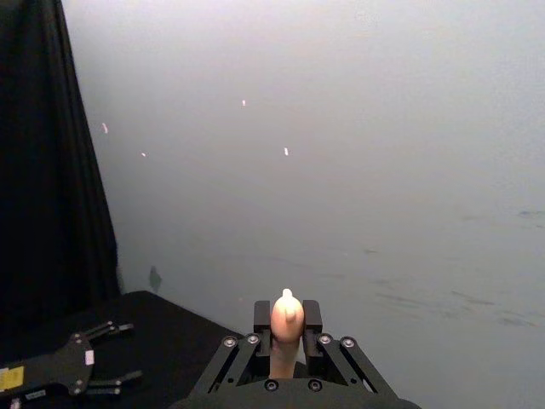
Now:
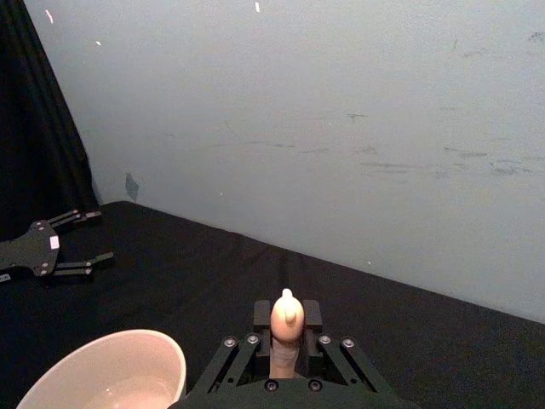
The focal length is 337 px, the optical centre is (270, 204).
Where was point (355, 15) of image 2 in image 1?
[369, 171]
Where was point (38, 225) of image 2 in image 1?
[76, 337]
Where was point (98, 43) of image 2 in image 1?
[143, 154]
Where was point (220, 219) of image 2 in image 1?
[238, 323]
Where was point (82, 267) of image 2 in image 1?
[112, 386]
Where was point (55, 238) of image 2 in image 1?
[91, 352]
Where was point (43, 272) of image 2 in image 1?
[77, 390]
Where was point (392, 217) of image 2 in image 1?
[405, 348]
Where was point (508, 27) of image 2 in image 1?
[500, 202]
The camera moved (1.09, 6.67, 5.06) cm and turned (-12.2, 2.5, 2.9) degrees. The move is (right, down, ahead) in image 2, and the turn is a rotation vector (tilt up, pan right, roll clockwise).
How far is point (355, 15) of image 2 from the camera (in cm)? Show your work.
In image 1: (369, 171)
Lens distortion: small
Corrected for the turn = (369, 171) rotated by (12.2, -2.5, -2.9) degrees = (354, 92)
Disparity in y = 92 - 15 = 77 px
Pixels from centre = 92 - 204 = -112 px
Depth = (focal length × move down - pixels from centre × move ahead) / disparity = (337 × 6.67 - (-112) × 5.06) / 77 = (2247.79 - (-566.72)) / 77 = 2814.51 / 77 = 36.6 cm
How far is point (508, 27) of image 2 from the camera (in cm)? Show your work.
In image 1: (500, 202)
Lens distortion: small
Corrected for the turn = (500, 202) rotated by (12.2, -2.5, -2.9) degrees = (483, 119)
Disparity in y = 119 - 27 = 92 px
Pixels from centre = 119 - 204 = -85 px
Depth = (focal length × move down - pixels from centre × move ahead) / disparity = (337 × 6.67 - (-85) × 5.06) / 92 = (2247.79 - (-430.1)) / 92 = 2677.89 / 92 = 29.1 cm
